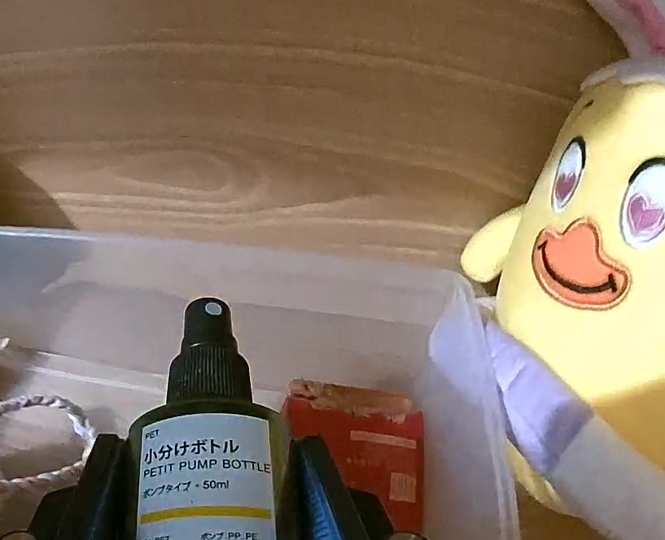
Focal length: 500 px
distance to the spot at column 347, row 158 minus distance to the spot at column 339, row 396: 0.061 m.
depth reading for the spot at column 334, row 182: 0.260 m.
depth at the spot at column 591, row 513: 0.120 m.
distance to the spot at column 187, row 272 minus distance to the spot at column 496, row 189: -0.073 m.
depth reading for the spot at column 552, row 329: 0.158 m.
